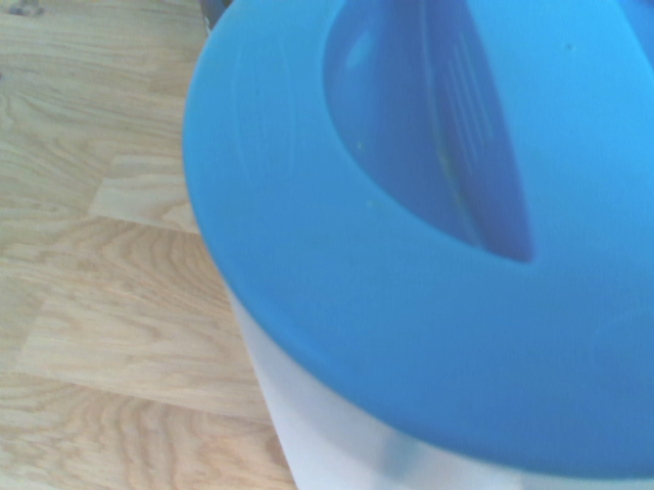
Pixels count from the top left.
<question>For the spot at (5, 81) and the spot at (119, 295), which is farther from the camera?
A. the spot at (119, 295)
B. the spot at (5, 81)</question>
<answer>B.</answer>
<question>Could you tell me how far apart the spot at (34, 356) and the spot at (114, 148) really are?
A. 4.0cm
B. 9.2cm
C. 14.0cm
D. 6.1cm</question>
<answer>C.</answer>
<question>Quick check: how far is the spot at (5, 81) from the spot at (1, 208)?
A. 21.6cm
B. 10.5cm</question>
<answer>B.</answer>
<question>What is the distance between the spot at (119, 295) and the spot at (173, 357), measured point to point?
A. 9.2cm
B. 5.0cm</question>
<answer>B.</answer>
<question>Work out how far the spot at (1, 208) is from the camera's viewpoint.
A. 13.5cm
B. 19.0cm
C. 37.6cm
D. 26.8cm</question>
<answer>C.</answer>
<question>Which is farther out, the spot at (34, 356) or the spot at (114, 148)?
A. the spot at (114, 148)
B. the spot at (34, 356)</question>
<answer>A.</answer>
